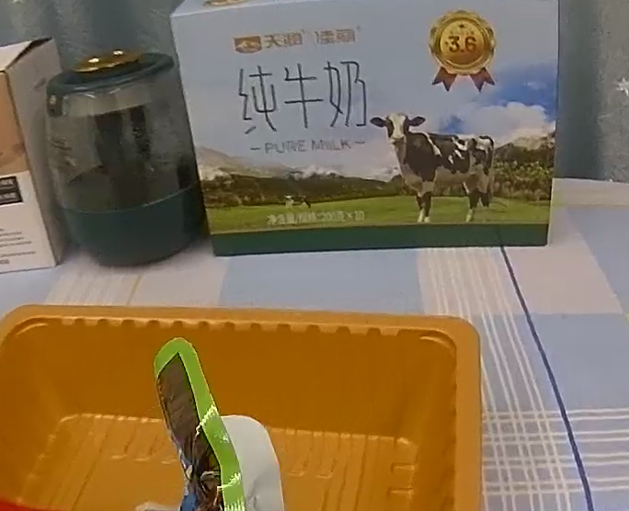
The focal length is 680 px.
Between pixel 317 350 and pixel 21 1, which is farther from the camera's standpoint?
pixel 21 1

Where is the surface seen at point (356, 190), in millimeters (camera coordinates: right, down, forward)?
(33, -51, 531)

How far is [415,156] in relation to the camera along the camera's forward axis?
1.688 ft

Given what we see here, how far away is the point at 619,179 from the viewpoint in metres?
0.69

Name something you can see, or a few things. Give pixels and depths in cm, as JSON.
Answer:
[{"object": "dark green jar", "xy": [123, 164], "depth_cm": 51.2}, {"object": "milk carton box", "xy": [367, 114], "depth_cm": 50.0}, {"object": "orange plastic tray", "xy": [422, 367], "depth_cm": 34.8}, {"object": "green-edged silver snack pouch", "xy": [220, 495], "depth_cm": 13.0}]

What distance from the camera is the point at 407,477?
0.34 m

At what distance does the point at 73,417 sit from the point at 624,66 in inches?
24.16

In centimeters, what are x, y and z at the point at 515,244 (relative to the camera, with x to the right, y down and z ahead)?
(16.3, -1.4, 54.5)

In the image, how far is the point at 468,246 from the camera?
0.55 metres

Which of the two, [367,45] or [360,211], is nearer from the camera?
[367,45]

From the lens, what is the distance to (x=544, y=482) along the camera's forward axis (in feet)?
1.11

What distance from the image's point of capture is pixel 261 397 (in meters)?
0.37

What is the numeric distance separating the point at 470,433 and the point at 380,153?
0.908 ft

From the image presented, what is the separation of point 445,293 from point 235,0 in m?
0.26

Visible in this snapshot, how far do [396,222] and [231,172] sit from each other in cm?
13.4

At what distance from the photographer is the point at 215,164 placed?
0.53 meters

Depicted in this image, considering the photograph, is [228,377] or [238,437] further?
[228,377]

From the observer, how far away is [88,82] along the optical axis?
1.617ft
